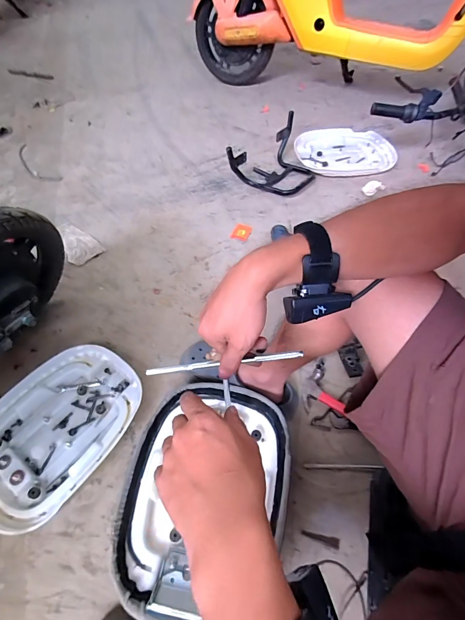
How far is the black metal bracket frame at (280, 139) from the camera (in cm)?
115.0
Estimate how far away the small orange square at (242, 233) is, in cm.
105.3
